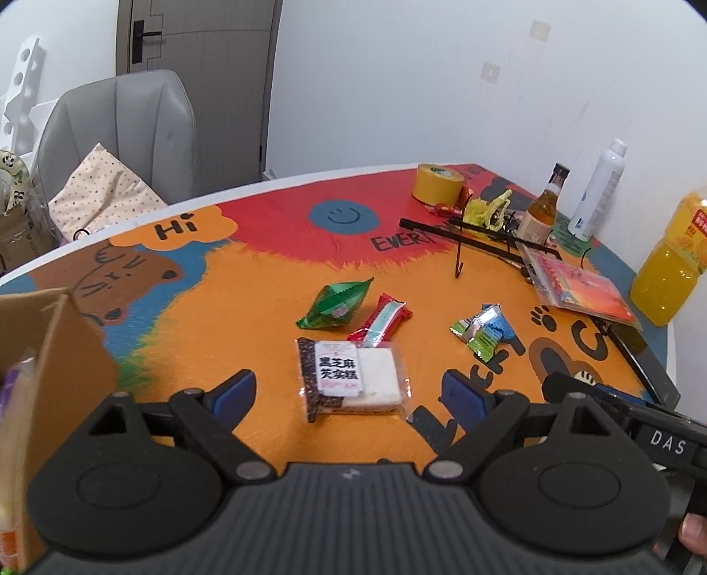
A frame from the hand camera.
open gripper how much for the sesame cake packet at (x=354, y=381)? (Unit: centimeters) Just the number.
5.3

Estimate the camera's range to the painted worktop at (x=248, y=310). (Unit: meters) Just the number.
0.287

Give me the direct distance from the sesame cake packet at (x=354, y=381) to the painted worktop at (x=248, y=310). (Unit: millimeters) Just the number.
125

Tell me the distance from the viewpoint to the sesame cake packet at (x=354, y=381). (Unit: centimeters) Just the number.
21.8

